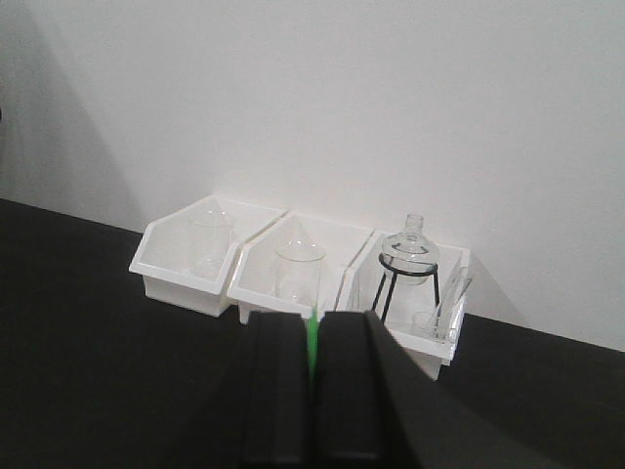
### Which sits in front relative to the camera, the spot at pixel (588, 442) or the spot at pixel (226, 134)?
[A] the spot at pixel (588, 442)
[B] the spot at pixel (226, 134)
A

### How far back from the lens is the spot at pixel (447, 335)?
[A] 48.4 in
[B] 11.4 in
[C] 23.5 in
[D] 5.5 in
C

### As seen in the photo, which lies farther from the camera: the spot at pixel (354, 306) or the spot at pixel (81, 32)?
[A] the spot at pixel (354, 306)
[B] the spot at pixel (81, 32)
B

